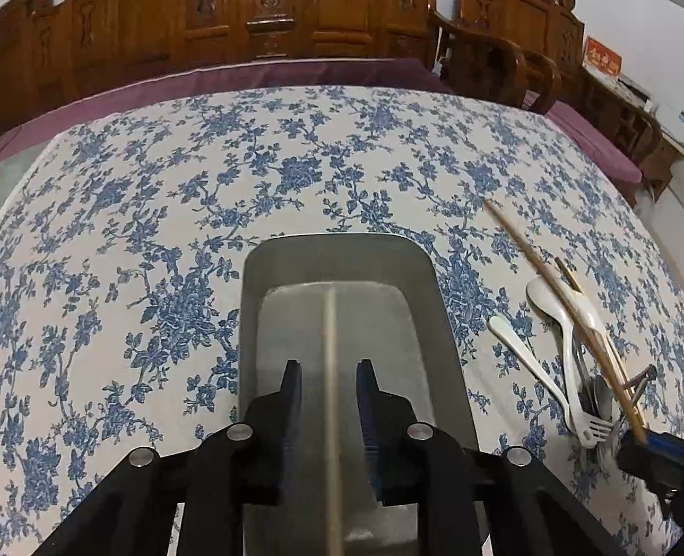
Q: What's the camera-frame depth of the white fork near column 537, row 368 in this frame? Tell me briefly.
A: Somewhere near 22.4 centimetres.
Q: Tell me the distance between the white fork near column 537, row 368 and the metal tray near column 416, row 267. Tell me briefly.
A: I get 13.3 centimetres.
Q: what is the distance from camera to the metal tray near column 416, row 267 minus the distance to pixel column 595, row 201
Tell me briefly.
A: Roughly -16.8 centimetres.
